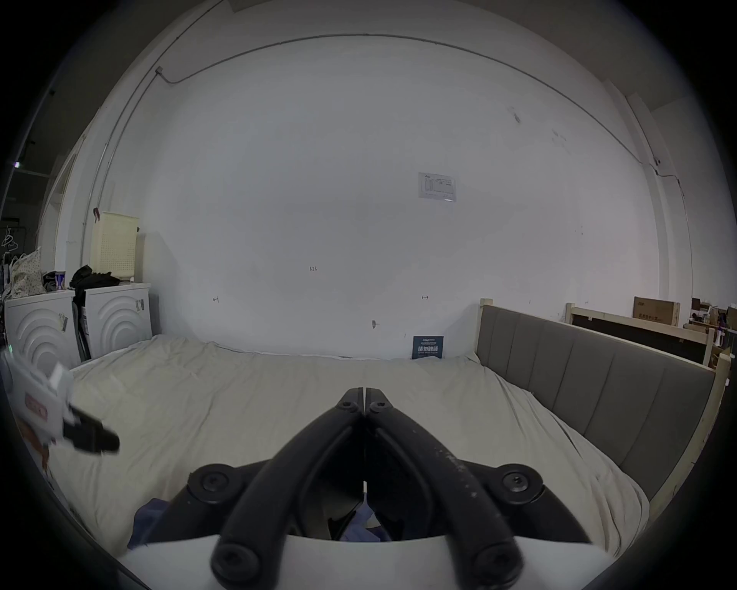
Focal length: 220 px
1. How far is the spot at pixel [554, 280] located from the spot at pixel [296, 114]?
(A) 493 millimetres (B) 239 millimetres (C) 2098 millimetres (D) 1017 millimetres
(C)
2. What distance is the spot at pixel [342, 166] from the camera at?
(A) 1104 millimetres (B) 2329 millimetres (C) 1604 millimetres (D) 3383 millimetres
(A)
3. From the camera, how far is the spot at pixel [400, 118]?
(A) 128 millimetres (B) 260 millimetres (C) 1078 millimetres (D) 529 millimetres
(C)
